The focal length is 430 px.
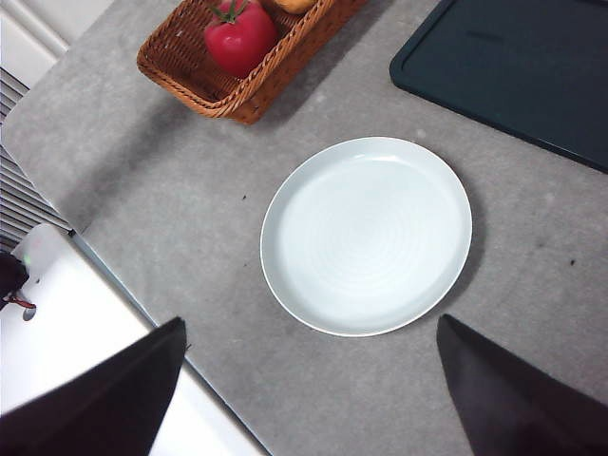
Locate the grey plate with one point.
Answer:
(366, 238)

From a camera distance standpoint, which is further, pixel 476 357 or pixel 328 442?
pixel 328 442

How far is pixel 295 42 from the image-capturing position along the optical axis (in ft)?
1.422

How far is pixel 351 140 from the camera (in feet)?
1.421

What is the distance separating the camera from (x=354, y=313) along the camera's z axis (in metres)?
0.355

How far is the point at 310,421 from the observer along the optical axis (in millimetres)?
338

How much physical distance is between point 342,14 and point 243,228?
26.6 centimetres

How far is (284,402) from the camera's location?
1.152 feet

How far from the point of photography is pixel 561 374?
29.1cm

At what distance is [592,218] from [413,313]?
0.152m

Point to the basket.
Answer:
(190,82)

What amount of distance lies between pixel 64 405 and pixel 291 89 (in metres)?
0.456

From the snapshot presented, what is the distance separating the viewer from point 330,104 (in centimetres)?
46.2

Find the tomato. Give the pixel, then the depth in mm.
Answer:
[239,37], 458 mm

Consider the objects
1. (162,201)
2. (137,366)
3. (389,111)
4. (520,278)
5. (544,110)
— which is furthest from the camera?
(162,201)

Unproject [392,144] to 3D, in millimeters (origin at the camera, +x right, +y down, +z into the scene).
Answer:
(75, -75, 394)

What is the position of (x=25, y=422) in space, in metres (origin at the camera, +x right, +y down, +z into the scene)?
(-0.048, 0.033, 0.072)

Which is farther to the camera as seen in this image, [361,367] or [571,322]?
[361,367]

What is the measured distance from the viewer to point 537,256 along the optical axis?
1.073ft

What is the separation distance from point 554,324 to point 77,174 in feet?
1.860
